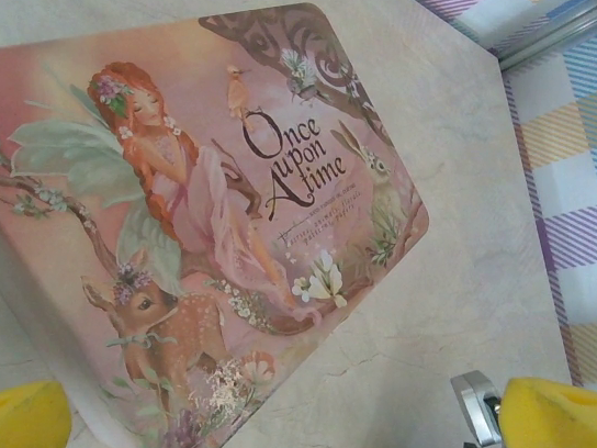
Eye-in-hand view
Q1. What's the spatial distance between pixel [319, 17] and pixel [570, 154] (centimeters)?
A1. 60.1 cm.

Q2. What's the spatial distance between pixel [473, 258] and pixel [71, 188] (centimeters)?
A2. 46.7 cm.

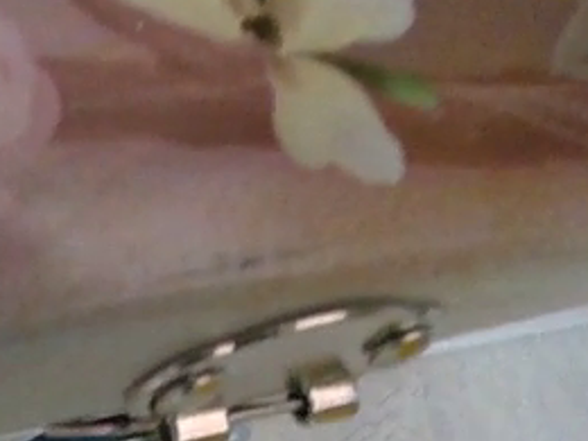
Q3. What's the spatial distance between pixel [568, 37] and pixel [351, 430] (centimeters)?
A3. 9.3 cm.

Q4. What's the spatial distance between pixel [503, 213] and pixel [80, 68] (centimeters)?
A4. 2.7 cm.

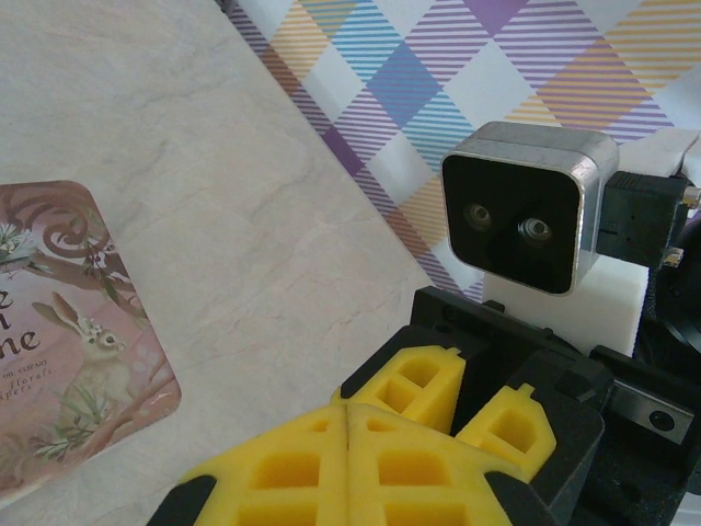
Q5. What's the spatial distance between pixel [126, 408] and pixel [303, 407] (centimeters)?
A5. 19.8 cm.

Q6. What's the spatial distance between pixel [375, 350] and pixel [128, 421] (centimeters)?
A6. 30.9 cm.

